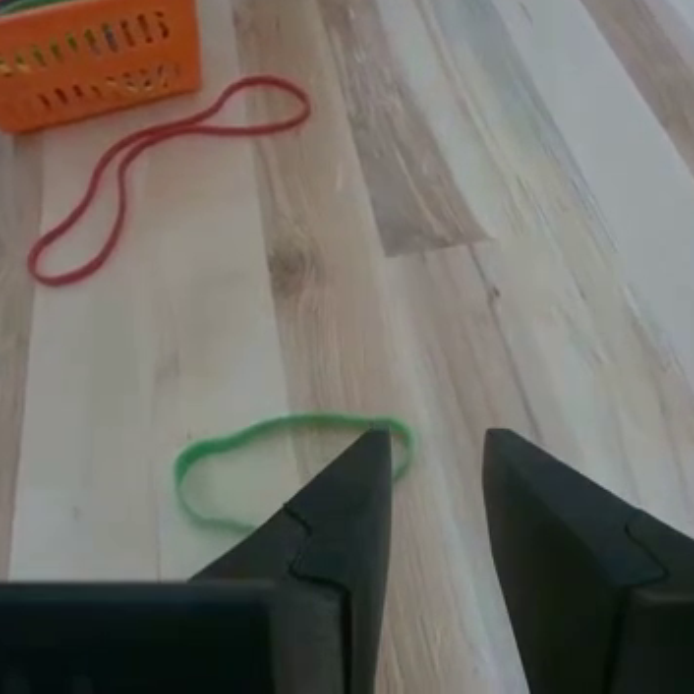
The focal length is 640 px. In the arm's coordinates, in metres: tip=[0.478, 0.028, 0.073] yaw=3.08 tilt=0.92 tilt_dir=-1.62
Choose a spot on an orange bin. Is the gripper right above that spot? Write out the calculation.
Orange bin: at (67, 61)
Spot straight below the gripper: (420, 570)
Error right in the image ≈ -0.141 m
Error up in the image ≈ 0.193 m
Image right, in the arm's axes = (cos(yaw), sin(yaw)) = (cos(3.08), sin(3.08)) = (-0.998, 0.062)
Image up, in the arm's axes = (-sin(yaw), cos(yaw)) = (-0.062, -0.998)
Move = error right × image right + error up × image up = -0.141 × (-0.998, 0.062) + 0.193 × (-0.062, -0.998) = (0.129, -0.201) m
Goal = tip + move = (0.478, 0.028) + (0.129, -0.201) = (0.607, -0.173) m
Length of the move = √(0.129² + (-0.201)²) = 0.239 m
Lined up (within 0.02 m)? 0.239 ≥ 0.02, so no
